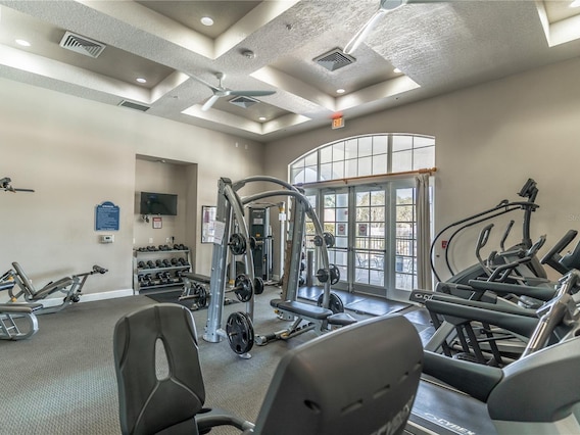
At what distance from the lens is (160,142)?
21.2 feet

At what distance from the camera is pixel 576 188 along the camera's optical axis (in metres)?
4.20

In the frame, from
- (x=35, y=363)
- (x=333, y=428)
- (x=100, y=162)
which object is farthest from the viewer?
(x=100, y=162)

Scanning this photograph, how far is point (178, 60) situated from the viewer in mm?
4069

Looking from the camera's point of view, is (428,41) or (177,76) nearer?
(428,41)

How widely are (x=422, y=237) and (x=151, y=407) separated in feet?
16.8

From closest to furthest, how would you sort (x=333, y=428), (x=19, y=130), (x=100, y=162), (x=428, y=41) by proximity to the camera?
1. (x=333, y=428)
2. (x=428, y=41)
3. (x=19, y=130)
4. (x=100, y=162)

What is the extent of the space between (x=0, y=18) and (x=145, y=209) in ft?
12.6

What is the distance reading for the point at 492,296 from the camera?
3083 millimetres

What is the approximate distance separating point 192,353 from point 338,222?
5.83 metres

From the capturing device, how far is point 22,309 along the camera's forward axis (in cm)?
362

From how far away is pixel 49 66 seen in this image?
4.60 m

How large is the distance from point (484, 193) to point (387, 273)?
7.16 feet

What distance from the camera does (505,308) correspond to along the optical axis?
88.4 inches

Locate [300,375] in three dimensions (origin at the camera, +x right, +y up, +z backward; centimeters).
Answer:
(2, -29, -55)

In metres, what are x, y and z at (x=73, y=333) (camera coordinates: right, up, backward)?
(-2.87, -1.53, -3.91)

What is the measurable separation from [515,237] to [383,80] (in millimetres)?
3265

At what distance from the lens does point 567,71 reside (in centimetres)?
427

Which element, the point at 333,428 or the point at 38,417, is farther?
the point at 38,417

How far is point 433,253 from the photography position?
17.8 feet

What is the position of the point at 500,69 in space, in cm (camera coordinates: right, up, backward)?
(303, 212, -451)

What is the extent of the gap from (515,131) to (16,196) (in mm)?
7842
